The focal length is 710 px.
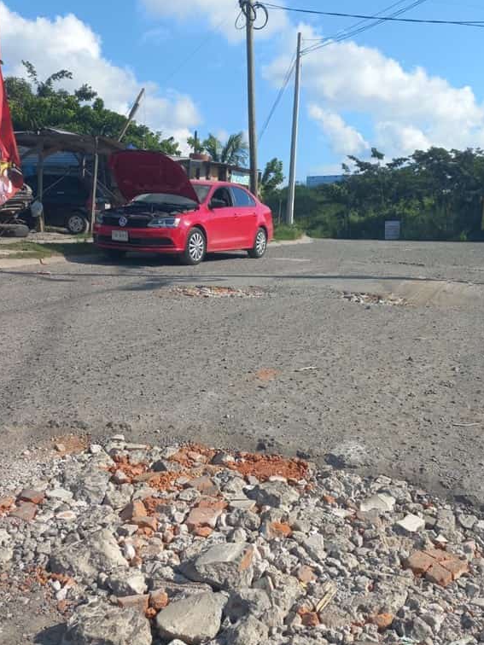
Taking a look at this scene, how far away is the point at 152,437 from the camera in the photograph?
4012mm

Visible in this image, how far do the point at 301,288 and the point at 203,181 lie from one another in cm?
473

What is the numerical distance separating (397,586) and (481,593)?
0.32 metres

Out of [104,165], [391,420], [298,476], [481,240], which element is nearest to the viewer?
[298,476]

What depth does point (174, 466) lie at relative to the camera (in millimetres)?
3645

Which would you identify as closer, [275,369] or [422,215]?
[275,369]

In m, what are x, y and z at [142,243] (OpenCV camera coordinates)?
(-1.65, -1.32, 11.99)

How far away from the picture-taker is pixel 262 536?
9.67 ft

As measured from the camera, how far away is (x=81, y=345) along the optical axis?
20.0ft

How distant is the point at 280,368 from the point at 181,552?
2869 millimetres

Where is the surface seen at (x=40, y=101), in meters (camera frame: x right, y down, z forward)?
(-9.33, -10.25, 33.71)

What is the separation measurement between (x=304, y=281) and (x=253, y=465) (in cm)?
747

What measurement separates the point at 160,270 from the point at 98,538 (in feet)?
29.7

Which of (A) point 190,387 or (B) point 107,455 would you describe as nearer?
(B) point 107,455

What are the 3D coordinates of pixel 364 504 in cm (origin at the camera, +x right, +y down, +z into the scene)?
(57, 85, 326)

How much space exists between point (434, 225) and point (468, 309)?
3215 centimetres

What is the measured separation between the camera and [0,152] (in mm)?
11949

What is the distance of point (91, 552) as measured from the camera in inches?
109

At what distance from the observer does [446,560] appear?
2818 mm

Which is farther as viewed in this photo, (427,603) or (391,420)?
(391,420)

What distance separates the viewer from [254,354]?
602 centimetres

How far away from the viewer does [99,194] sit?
58.1 ft

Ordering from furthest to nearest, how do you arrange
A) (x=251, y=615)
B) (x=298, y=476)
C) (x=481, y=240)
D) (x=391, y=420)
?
(x=481, y=240)
(x=391, y=420)
(x=298, y=476)
(x=251, y=615)
